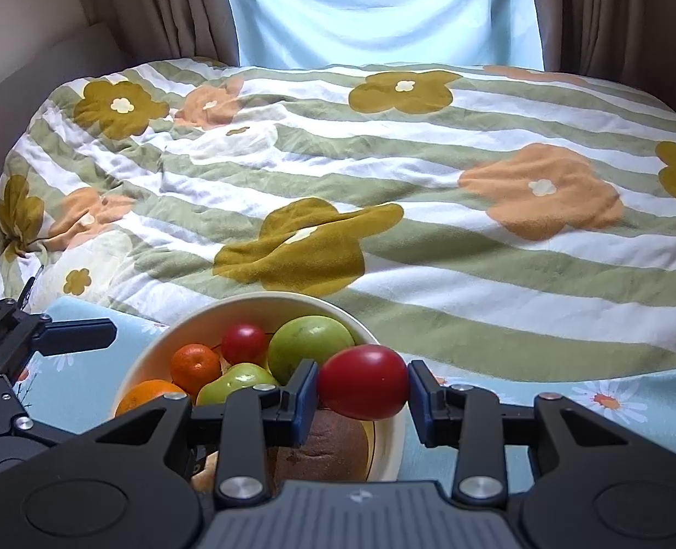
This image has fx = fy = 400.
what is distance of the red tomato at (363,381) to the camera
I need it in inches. The depth is 5.0 in.
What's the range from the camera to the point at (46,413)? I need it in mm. About 291 mm from the camera.
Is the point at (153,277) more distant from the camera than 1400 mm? No.
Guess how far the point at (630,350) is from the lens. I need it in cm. Estimated at 38.8 cm.
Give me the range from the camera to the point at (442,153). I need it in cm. Roughly 73.4 cm.
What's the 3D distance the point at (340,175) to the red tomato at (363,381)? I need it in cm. It's about 66.2 cm.
